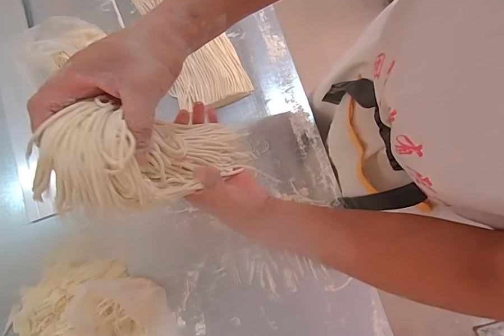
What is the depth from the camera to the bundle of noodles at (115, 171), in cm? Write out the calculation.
Edges: (36, 157), (249, 150)
Physical size parallel to the image plane: about 23.2 cm
Size in pixels = sqrt((249 - 36)^2 + (157 - 150)^2) = 213 px
Focal length: about 330 px
Distance from the camera = focal length * physical size / size in pixels = 330 * 23.2 / 213 = 35.9 cm
